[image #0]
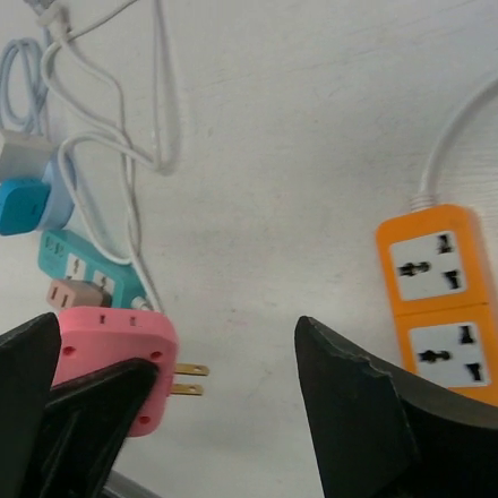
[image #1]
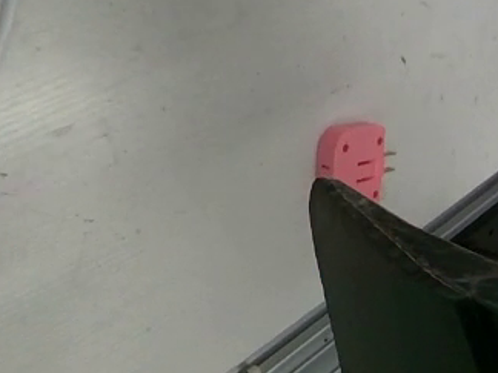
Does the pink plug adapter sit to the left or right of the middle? right
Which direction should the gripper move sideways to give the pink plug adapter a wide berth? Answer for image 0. right
